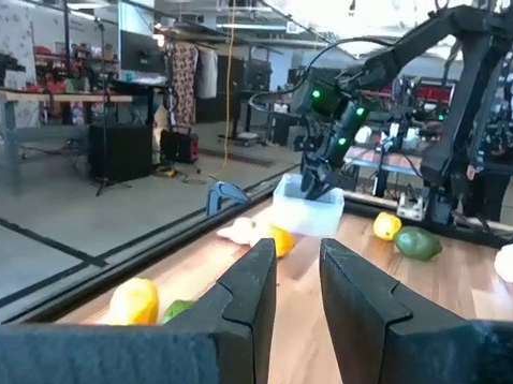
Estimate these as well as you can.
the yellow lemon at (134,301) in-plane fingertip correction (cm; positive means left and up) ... [+13.7, -14.9]
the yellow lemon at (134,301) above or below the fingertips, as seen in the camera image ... below
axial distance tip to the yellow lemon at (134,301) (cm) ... 17.4
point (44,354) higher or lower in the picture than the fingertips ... lower
